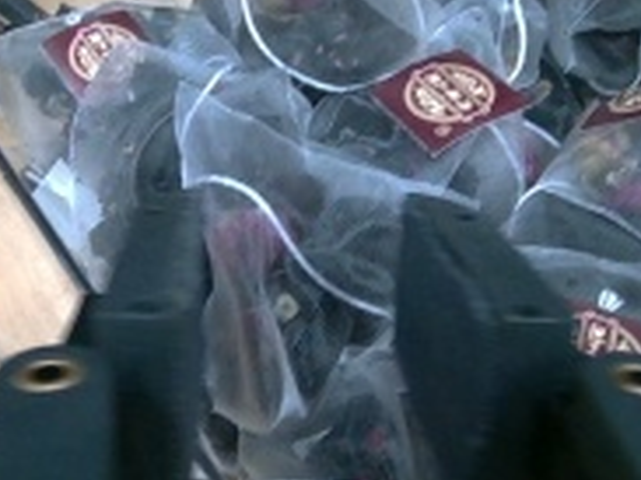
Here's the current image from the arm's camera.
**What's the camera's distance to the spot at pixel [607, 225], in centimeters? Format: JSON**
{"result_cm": 13.1}

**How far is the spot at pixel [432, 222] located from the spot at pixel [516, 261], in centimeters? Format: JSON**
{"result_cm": 1.3}

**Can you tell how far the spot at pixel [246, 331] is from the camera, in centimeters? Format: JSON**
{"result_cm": 11.5}

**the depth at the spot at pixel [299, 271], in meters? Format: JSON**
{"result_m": 0.115}

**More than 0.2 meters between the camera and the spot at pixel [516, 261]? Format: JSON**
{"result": false}

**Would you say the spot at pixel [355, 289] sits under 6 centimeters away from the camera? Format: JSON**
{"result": false}

